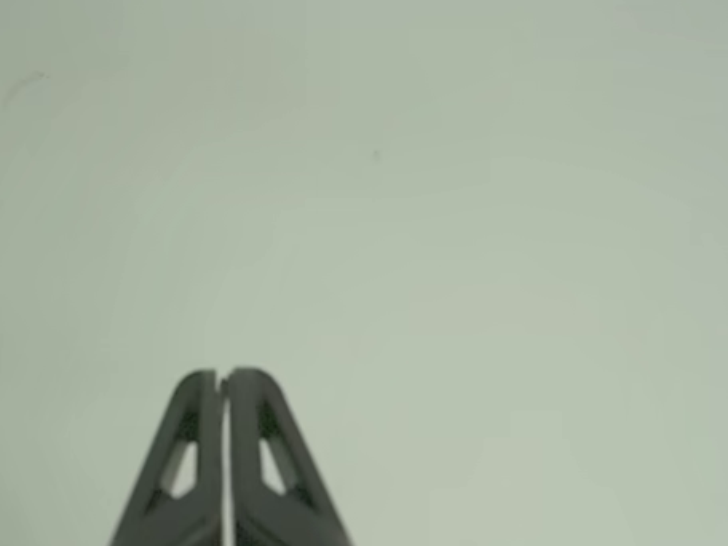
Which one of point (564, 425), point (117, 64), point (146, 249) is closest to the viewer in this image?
point (117, 64)

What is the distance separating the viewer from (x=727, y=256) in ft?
2.14

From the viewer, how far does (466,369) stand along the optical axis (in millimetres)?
677

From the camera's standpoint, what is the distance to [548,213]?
616mm

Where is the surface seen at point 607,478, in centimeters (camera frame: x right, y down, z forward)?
(21.9, 19.0, 75.8)

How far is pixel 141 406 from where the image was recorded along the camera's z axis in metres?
0.65

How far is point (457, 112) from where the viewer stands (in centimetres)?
56.6

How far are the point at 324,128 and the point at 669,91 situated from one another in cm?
23.3

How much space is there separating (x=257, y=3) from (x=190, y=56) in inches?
2.15

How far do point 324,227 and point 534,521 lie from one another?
1.247 ft

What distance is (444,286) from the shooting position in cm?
63.4

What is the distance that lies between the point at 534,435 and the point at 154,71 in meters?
0.45

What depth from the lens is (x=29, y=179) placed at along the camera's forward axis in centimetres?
53.6

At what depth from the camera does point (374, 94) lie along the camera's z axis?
551mm

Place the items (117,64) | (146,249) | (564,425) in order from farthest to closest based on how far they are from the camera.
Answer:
(564,425) > (146,249) > (117,64)

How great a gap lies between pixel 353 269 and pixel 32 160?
254 millimetres

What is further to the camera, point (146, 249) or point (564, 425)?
point (564, 425)

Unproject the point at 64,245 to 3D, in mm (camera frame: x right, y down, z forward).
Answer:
(-226, -23, 564)

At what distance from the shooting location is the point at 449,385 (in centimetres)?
68.3

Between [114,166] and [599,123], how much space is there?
0.34 meters

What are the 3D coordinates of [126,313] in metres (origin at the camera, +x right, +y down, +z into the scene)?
(-0.189, 0.032, 0.602)

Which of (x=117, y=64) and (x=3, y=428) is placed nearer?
(x=117, y=64)
